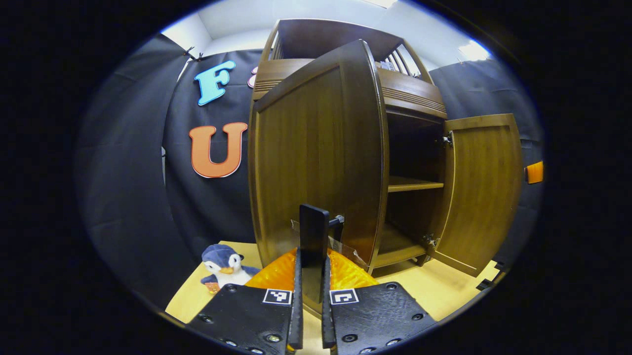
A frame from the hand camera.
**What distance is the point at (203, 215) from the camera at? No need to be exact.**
~63 centimeters.

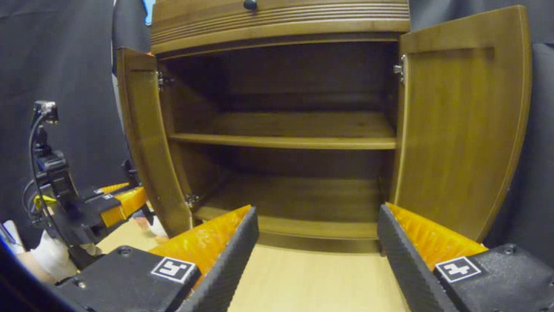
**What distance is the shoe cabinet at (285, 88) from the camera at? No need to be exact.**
~79 centimeters.

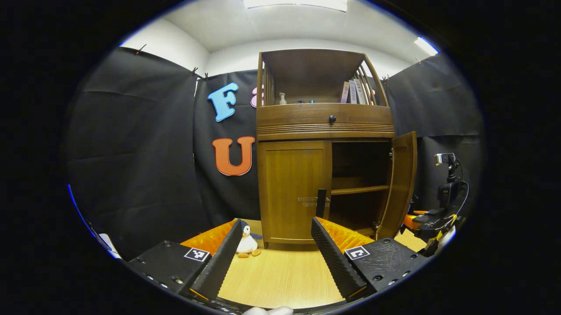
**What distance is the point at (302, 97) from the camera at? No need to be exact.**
~85 centimeters.

